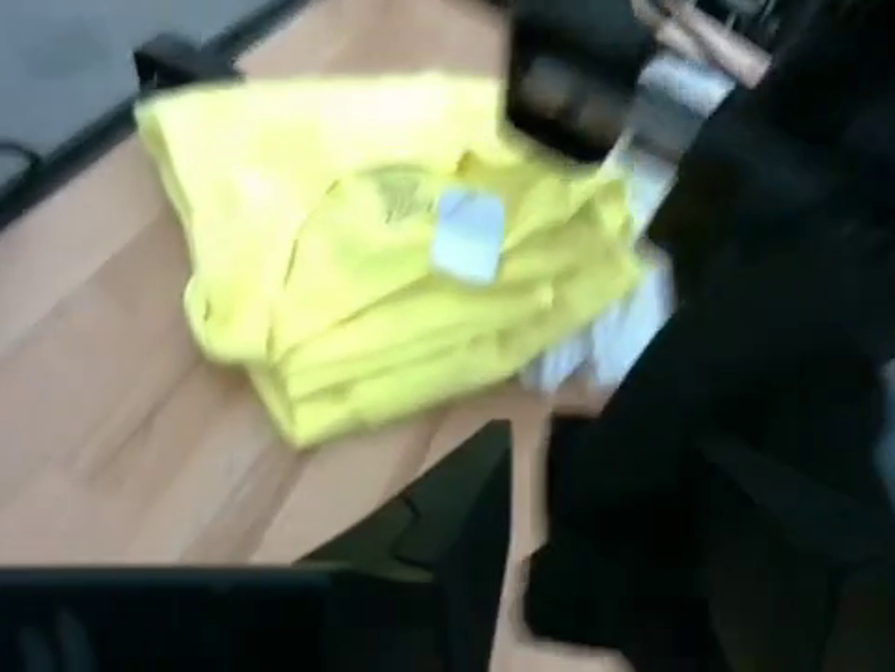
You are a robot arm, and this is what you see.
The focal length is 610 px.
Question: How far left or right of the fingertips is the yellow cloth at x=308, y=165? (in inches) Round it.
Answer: It comes to 5 inches to the left.

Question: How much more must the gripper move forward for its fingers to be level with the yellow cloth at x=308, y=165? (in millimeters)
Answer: Looks like 236 millimeters.

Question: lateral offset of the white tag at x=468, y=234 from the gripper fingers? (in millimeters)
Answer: Maybe 41 millimeters to the left.

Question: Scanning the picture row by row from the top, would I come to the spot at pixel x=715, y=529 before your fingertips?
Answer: No.

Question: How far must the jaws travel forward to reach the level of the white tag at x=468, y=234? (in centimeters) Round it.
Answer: Roughly 20 centimeters ahead of the tips.

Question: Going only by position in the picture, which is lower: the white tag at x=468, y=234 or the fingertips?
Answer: In the picture, the fingertips appear lower than the white tag at x=468, y=234.

